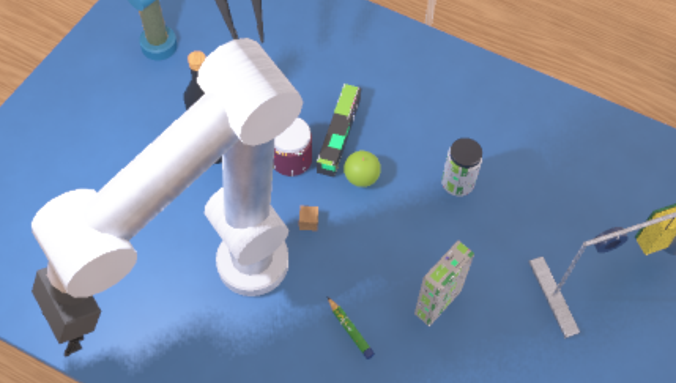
the marker at (352, 330)–the box at (443, 282) distance	0.22 m
distance camera to point (528, 286)	1.61 m
distance between point (356, 169) and the jar at (293, 150)	0.13 m
measured depth of the jar at (293, 150)	1.63 m
lens-to-box at (443, 282) distance	1.43 m
the marker at (352, 330) depth estimate	1.55 m
